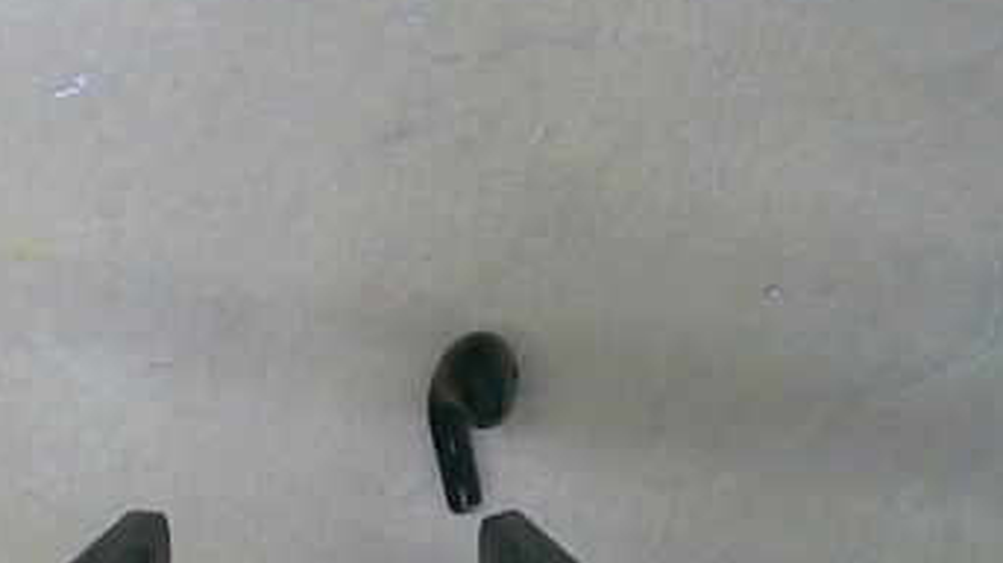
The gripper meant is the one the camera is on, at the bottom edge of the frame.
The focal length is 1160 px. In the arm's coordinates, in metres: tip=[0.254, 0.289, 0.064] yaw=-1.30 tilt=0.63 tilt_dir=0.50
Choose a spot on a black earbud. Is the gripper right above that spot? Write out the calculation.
Black earbud: pixel (473, 385)
Spot straight below the gripper: (377, 425)
Offset right in the picture ≈ 0.016 m
Offset up in the picture ≈ 0.010 m
Picture right, in the arm's axes = (cos(yaw), sin(yaw)) = (cos(-1.30), sin(-1.30)) = (0.267, -0.964)
Picture up, in the arm's axes = (-sin(yaw), cos(yaw)) = (0.964, 0.267)
Move = offset right × picture right + offset up × picture up = 0.016 × (0.267, -0.964) + 0.010 × (0.964, 0.267) = (0.014, -0.013) m
Target = tip + move = (0.254, 0.289) + (0.014, -0.013) = (0.268, 0.276) m
Length of the move = √(0.014² + (-0.013)²) = 0.019 m
Lined up (within 0.02 m)? 0.019 < 0.02, so yes
